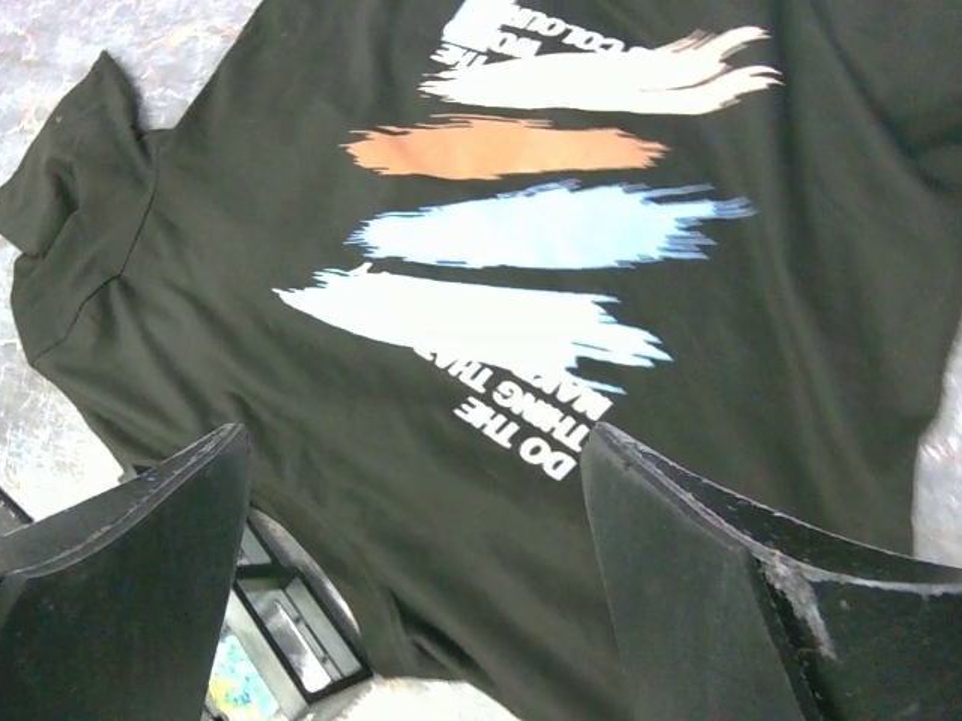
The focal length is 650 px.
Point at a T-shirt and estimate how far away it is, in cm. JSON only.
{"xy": [498, 221], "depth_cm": 35.2}
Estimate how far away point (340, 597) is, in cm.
33.0
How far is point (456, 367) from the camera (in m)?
0.34
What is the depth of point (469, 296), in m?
0.35
